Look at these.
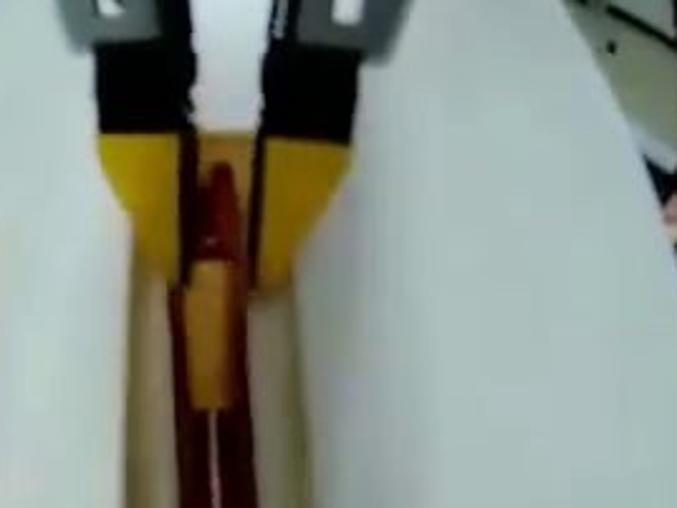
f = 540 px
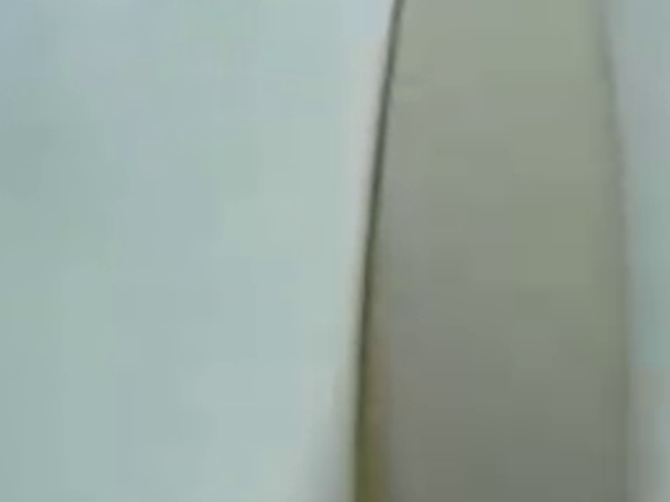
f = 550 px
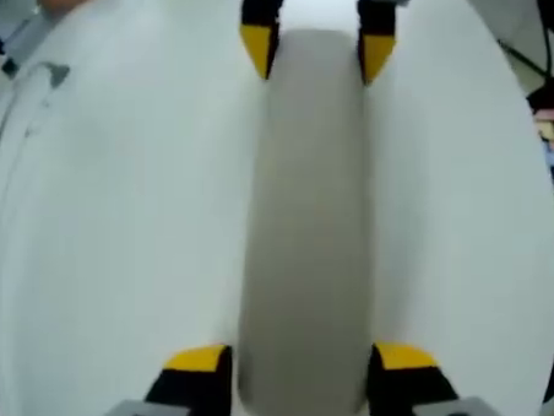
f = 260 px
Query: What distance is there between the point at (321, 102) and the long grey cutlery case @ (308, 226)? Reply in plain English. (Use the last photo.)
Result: The direct distance between the point at (321, 102) and the long grey cutlery case @ (308, 226) works out to 0.068 meters.
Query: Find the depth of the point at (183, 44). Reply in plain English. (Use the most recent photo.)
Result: The point at (183, 44) sits 0.207 meters from the camera.
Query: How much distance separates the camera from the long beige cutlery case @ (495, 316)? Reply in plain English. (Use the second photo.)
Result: The distance from the camera to the long beige cutlery case @ (495, 316) is 0.109 meters.
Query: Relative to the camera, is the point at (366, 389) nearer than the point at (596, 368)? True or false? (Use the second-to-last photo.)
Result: false
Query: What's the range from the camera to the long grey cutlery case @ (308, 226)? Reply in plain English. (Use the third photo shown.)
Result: The long grey cutlery case @ (308, 226) appears at a camera distance of 0.104 meters.
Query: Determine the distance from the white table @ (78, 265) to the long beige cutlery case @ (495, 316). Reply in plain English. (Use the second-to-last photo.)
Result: A string stretched from the white table @ (78, 265) to the long beige cutlery case @ (495, 316) would measure 0.130 meters.
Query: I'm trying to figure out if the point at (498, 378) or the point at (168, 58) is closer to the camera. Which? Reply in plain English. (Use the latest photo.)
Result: Of the point at (498, 378) and the point at (168, 58), the lower depth value goes to the point at (498, 378).
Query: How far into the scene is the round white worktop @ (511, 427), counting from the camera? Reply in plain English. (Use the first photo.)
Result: The round white worktop @ (511, 427) sits 0.168 meters from the camera.
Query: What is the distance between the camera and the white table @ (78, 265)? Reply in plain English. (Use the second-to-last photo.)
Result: The white table @ (78, 265) appears at a camera distance of 0.163 meters.
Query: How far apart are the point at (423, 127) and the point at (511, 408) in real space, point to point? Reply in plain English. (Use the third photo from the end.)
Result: A straight line from the point at (423, 127) to the point at (511, 408) would be 0.125 meters long.
